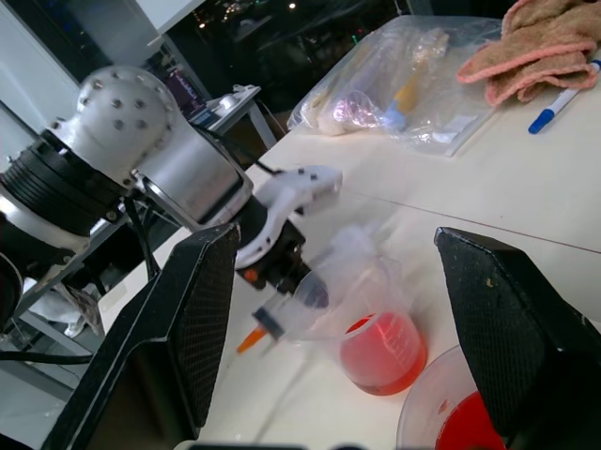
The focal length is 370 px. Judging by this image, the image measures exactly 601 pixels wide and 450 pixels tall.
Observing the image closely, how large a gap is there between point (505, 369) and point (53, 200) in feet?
0.836

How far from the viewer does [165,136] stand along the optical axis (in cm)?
23.3

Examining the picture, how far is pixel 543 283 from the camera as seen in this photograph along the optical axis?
0.218 ft

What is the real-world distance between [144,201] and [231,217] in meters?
0.062

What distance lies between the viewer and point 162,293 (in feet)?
0.211

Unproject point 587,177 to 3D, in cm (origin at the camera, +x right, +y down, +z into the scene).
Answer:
(25.7, -4.0, 33.6)

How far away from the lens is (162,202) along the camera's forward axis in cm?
23.4

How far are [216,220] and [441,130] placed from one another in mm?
370

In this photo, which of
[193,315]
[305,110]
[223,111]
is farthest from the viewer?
[223,111]

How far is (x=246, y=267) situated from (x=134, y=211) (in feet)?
0.294

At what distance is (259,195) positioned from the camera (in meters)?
0.284

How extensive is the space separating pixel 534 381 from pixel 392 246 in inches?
13.45

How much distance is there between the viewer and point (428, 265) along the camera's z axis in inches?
13.87

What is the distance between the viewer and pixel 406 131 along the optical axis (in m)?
0.537

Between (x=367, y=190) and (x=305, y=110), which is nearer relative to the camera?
(x=367, y=190)

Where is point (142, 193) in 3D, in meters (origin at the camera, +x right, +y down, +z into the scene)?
(-0.106, -0.019, 0.246)

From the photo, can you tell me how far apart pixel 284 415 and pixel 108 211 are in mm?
216

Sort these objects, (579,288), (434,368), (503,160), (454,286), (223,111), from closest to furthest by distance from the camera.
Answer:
(454,286) → (434,368) → (579,288) → (503,160) → (223,111)

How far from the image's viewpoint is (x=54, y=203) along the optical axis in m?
0.231

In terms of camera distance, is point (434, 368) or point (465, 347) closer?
point (465, 347)

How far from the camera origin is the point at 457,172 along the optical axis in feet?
1.412

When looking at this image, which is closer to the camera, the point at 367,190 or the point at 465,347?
the point at 465,347

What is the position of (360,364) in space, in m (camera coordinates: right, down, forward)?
(0.040, 0.098, 0.255)
